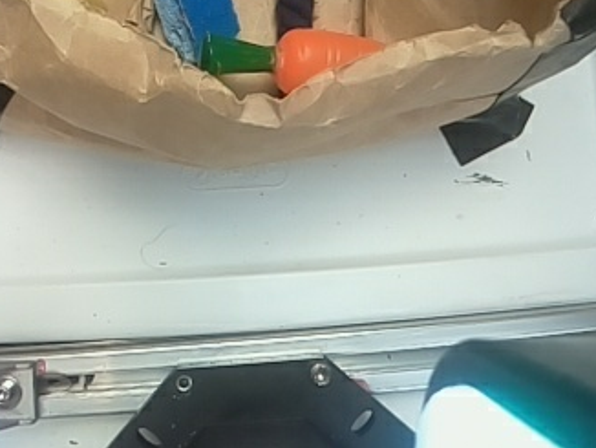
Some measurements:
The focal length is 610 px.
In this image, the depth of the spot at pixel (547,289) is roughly 305 mm.
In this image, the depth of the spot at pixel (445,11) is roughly 291 mm.
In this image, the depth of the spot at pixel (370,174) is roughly 290 mm.
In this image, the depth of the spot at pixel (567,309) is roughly 309 mm.
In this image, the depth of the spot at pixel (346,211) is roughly 288 mm.
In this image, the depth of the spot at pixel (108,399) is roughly 269 mm.
